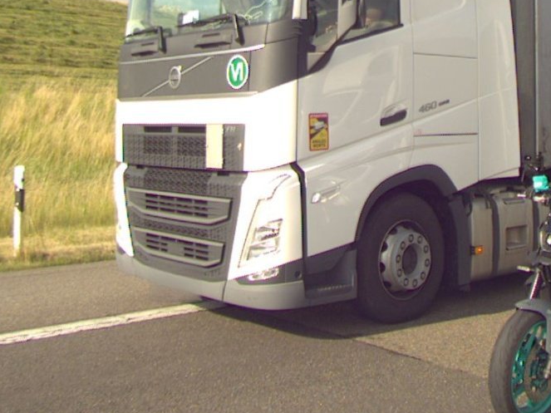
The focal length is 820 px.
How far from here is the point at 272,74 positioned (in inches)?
219

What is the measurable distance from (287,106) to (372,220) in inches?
43.5

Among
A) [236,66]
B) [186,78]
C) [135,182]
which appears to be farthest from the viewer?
[135,182]

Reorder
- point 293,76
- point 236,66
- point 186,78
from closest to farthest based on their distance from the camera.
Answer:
1. point 293,76
2. point 236,66
3. point 186,78

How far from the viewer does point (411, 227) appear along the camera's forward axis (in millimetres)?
6310

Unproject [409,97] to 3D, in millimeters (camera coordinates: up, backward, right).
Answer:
(790, -6164, 1015)

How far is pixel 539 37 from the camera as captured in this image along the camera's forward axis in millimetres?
7133

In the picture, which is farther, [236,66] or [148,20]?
[148,20]

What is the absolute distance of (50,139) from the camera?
20879 mm

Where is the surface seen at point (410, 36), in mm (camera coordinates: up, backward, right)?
(1235, -6133, 1019)

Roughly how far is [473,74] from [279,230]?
2.18 m

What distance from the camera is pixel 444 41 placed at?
6369 millimetres

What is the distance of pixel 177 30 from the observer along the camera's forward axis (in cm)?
637

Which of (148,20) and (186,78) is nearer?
(186,78)

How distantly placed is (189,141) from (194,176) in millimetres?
262

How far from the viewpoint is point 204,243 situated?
6.35m

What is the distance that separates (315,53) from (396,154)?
1022 millimetres

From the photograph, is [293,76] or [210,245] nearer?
[293,76]

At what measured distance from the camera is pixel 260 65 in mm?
5687

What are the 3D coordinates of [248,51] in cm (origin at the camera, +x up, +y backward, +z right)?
(106, -580, -19)

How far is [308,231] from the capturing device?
569cm

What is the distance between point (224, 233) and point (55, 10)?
58014mm

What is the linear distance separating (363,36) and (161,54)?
180 centimetres
